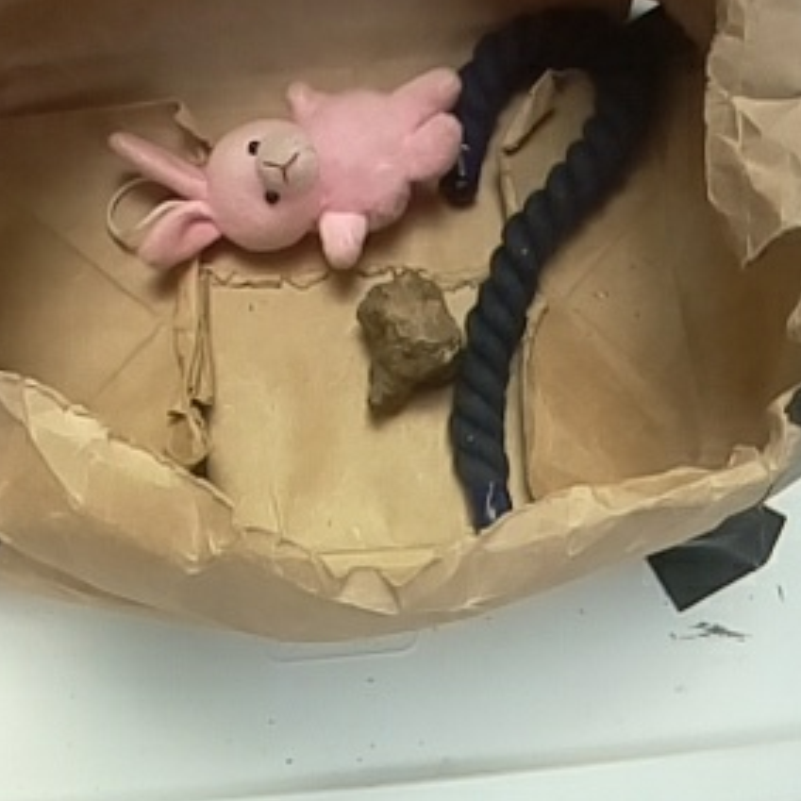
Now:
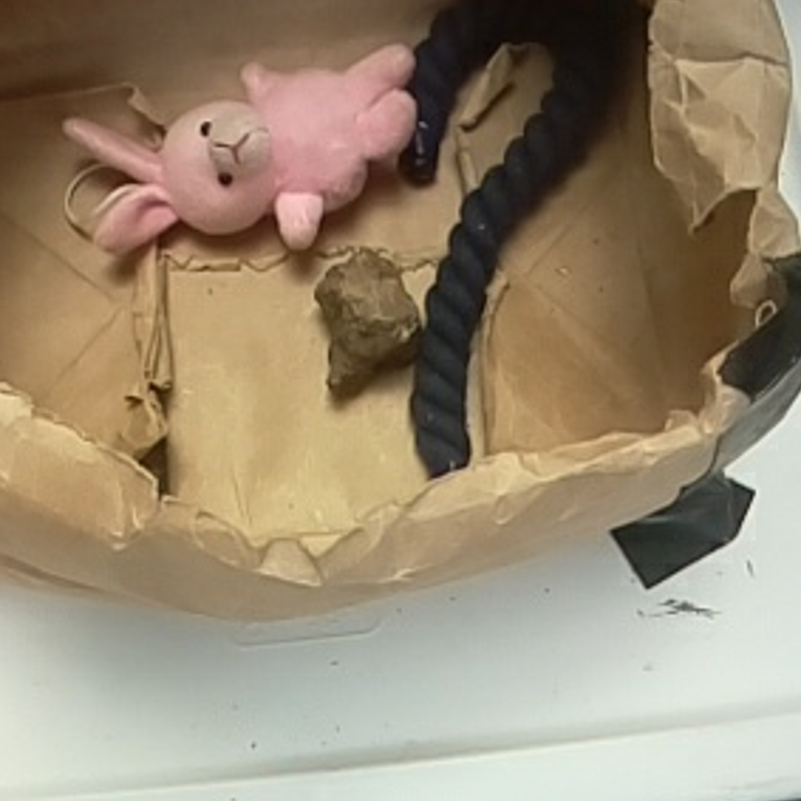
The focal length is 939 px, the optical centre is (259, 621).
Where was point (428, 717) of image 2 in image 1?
[463, 735]
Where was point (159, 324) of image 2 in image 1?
[201, 339]
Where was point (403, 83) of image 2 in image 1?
[449, 106]
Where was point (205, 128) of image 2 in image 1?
[253, 147]
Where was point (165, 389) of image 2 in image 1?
[208, 405]
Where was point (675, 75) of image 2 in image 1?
[731, 111]
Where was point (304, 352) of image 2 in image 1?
[343, 370]
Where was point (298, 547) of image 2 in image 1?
[378, 577]
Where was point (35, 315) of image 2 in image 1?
[75, 327]
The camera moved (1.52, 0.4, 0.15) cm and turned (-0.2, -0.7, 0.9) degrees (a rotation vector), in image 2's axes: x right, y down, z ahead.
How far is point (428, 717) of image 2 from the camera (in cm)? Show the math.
In image 1: (463, 735)
Lens distortion: small
Without the rotation = (463, 735) rotated by (0.2, 0.7, -0.9) degrees = (477, 729)
Parallax in x = 477 − 428 = 49 px
Pixels from centre = 477 − 259 = 218 px
Depth = (focal length × move right − pixels from centre × move ahead) / parallax = (939 × 1.52 − 218 × 0.15) / 49 = (1427.28 − 32.7) / 49 = 1394.58 / 49 = 28.5 cm
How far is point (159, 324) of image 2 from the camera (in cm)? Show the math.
In image 1: (201, 339)
Lens distortion: small
Without the rotation = (201, 339) rotated by (0.2, 0.7, -0.9) degrees = (208, 336)
Parallax in x = 208 − 159 = 49 px
Pixels from centre = 208 − 259 = -51 px
Depth = (focal length × move right − pixels from centre × move ahead) / parallax = (939 × 1.52 − (-51) × 0.15) / 49 = (1427.28 − (-7.65)) / 49 = 1434.93 / 49 = 29.3 cm
